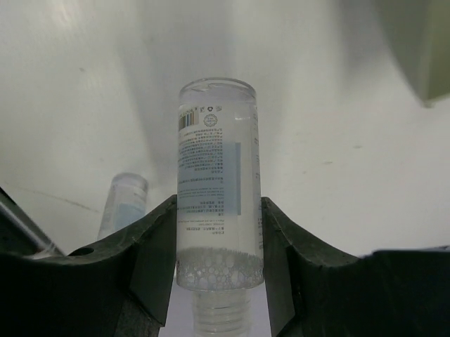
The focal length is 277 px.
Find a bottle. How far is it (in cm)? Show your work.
Pixel: (214, 153)
Opposite edges: (177, 207), (261, 207)
Size in pixels = 261 − 177 = 84 px
True size ≈ 3.7 cm
Distance from the camera = focal length × true size ÷ size in pixels = 277 × 3.7 ÷ 84 = 12.2 cm
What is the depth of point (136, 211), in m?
0.280
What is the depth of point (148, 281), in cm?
8.9
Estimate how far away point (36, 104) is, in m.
0.236
